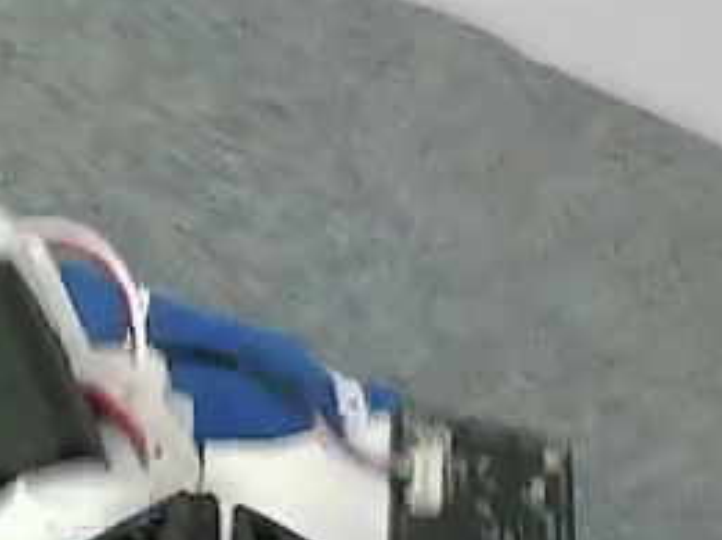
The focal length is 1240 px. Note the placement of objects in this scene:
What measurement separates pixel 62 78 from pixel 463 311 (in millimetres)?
177

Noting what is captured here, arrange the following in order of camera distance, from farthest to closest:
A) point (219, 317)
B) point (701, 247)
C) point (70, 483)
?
point (701, 247)
point (219, 317)
point (70, 483)

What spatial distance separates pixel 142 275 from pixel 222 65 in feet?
0.364

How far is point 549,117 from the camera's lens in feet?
1.859

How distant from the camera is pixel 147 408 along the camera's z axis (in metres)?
0.223

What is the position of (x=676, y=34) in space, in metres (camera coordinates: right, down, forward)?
(0.139, -0.104, 0.565)

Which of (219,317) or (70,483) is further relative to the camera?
(219,317)

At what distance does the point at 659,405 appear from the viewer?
50.0 centimetres

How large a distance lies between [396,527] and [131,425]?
0.051 metres

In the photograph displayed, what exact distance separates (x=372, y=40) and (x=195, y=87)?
94 millimetres

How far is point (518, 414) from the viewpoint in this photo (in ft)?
1.541

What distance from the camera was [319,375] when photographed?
431mm

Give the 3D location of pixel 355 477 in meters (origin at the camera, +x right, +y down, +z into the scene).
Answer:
(-0.001, 0.037, 0.223)

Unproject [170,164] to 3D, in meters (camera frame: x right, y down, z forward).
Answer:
(-0.072, -0.040, 0.468)

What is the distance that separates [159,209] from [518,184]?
0.537ft

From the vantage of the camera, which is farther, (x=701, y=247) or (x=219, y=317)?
(x=701, y=247)

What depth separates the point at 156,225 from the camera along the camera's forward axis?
450 mm

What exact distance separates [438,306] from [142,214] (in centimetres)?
11.9

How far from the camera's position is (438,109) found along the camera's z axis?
0.542 metres

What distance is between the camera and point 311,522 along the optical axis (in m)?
0.222

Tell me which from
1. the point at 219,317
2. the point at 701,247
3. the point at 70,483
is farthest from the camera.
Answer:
the point at 701,247

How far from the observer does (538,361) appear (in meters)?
0.487
